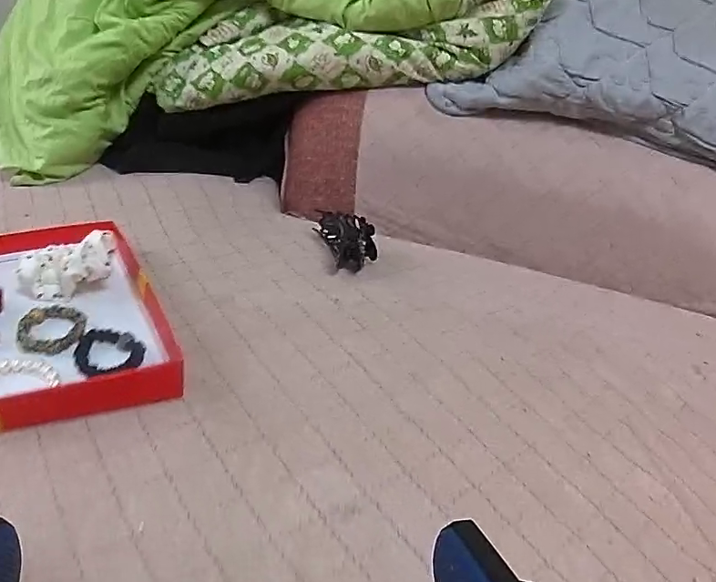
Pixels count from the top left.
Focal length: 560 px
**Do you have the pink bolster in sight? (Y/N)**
Y

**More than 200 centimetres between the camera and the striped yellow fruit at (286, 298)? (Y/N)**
not in the image

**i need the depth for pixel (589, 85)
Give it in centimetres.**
63.3

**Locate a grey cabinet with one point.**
not in view

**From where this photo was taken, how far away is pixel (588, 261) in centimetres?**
68.9

